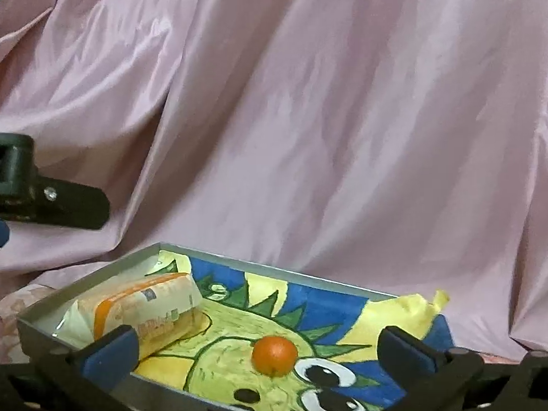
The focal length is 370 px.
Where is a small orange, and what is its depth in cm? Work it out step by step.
Position in the image: (274, 356)
Endpoints: (250, 356), (298, 356)
Span in pixels = 298 - 250 = 48 px
Real span ≈ 3.9 cm
Distance from the camera = focal length · real span / span in pixels = 370 · 3.9 / 48 = 30.1 cm
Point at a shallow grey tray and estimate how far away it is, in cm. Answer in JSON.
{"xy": [44, 333], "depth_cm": 22.9}
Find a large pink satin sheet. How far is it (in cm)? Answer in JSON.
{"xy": [304, 91], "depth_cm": 46.5}
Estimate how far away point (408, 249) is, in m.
0.489
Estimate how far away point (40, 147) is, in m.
0.303
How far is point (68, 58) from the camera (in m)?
0.394
